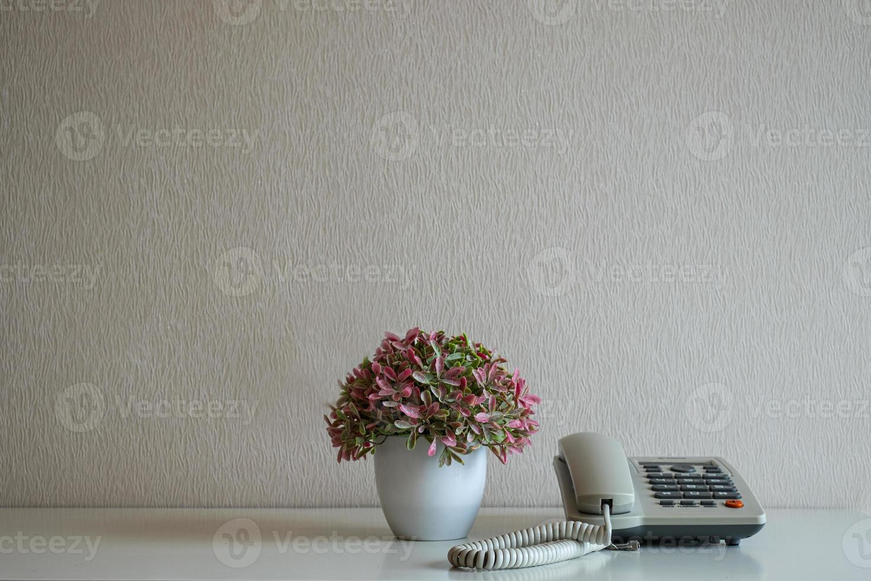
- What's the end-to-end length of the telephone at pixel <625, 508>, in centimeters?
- 28.5 cm or so.
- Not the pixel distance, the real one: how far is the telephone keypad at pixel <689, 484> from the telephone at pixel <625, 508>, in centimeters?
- Best guess: 8.6 cm.
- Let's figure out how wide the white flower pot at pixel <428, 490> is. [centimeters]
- roughly 10.5 cm
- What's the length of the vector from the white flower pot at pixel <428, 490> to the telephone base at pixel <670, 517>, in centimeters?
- That's roughly 22.5 cm.
